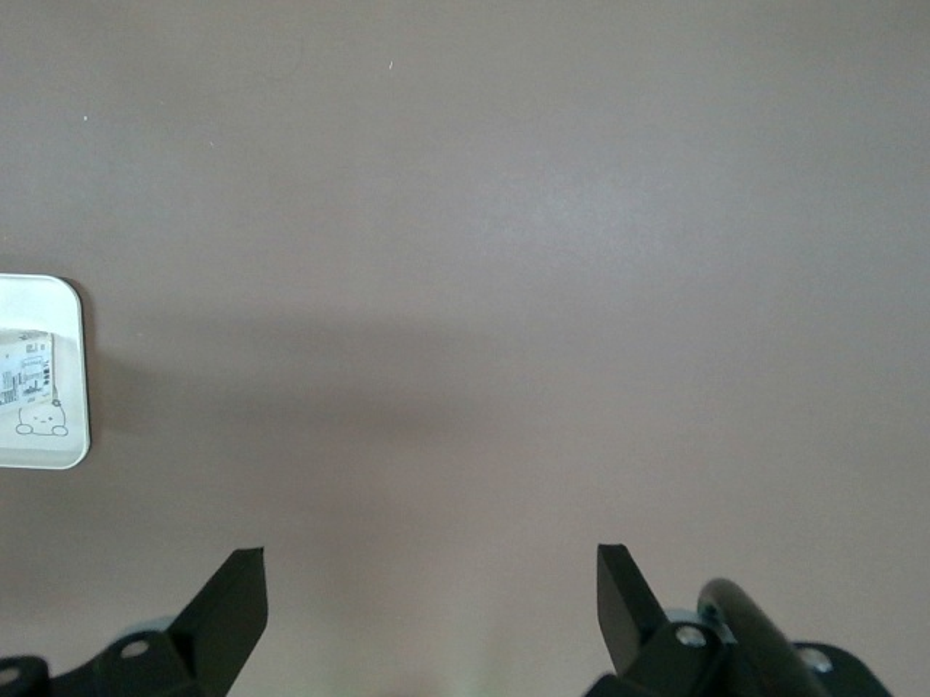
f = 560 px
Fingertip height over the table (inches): 17.6
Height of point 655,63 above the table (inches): 0.0
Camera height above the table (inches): 23.5
